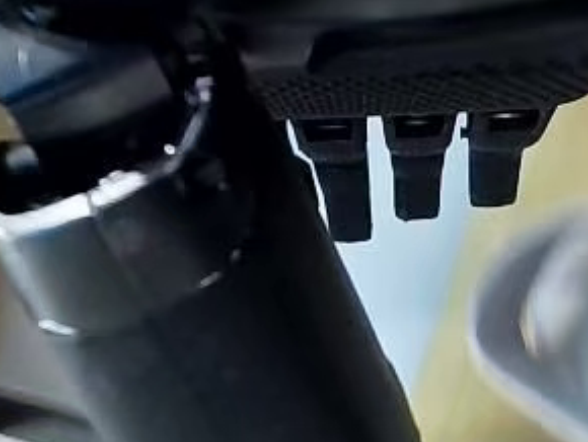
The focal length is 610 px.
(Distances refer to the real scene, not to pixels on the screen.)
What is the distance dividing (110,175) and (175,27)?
14mm

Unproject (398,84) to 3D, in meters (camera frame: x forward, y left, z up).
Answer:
(0.069, -0.012, 0.015)

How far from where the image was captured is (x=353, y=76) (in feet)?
0.216

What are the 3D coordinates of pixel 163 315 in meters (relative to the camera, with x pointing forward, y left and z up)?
(0.060, 0.012, -0.009)

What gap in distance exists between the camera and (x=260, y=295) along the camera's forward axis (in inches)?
2.44

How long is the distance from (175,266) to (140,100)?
0.60 inches

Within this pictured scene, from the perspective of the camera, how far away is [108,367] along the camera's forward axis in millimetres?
62

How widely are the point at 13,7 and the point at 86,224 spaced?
19mm

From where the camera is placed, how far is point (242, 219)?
2.36 inches

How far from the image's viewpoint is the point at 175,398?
6.3 cm

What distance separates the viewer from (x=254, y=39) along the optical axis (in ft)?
0.192

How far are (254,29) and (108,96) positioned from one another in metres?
0.014

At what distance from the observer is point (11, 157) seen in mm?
63

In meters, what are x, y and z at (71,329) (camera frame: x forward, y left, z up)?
(0.061, 0.022, -0.011)

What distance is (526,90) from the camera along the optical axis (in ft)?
0.229

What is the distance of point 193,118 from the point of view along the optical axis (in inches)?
2.25
